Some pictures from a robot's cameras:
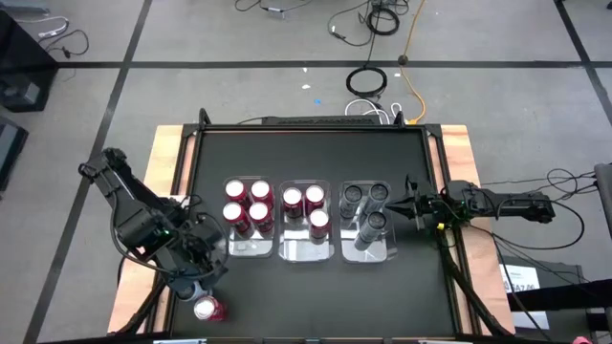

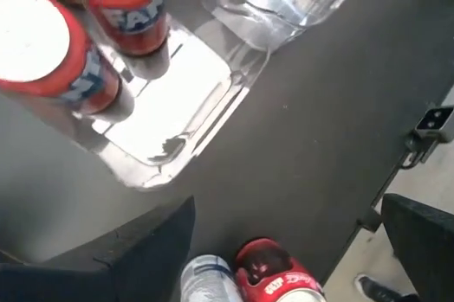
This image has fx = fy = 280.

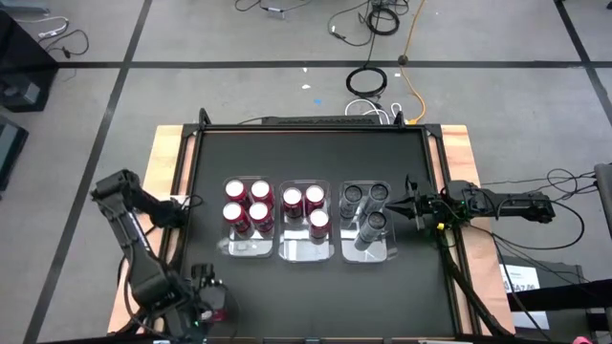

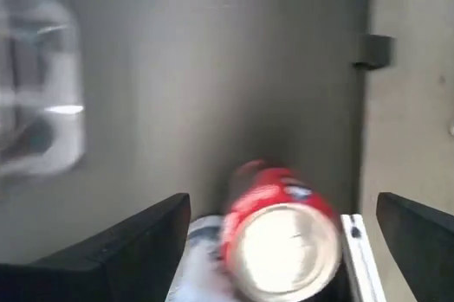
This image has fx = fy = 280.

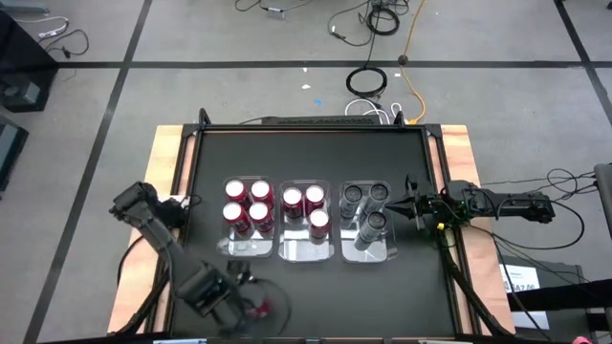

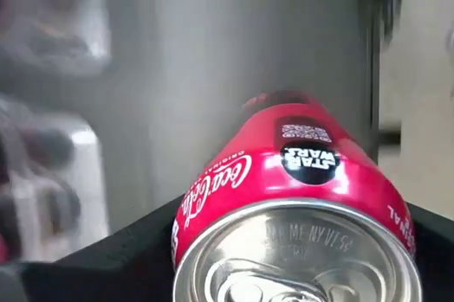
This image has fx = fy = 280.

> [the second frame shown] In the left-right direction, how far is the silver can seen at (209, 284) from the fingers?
left by 0.057 metres
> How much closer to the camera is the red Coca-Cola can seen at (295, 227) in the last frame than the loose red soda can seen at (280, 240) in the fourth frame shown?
0.088 metres
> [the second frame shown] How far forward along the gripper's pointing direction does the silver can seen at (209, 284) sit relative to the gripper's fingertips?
0.100 metres
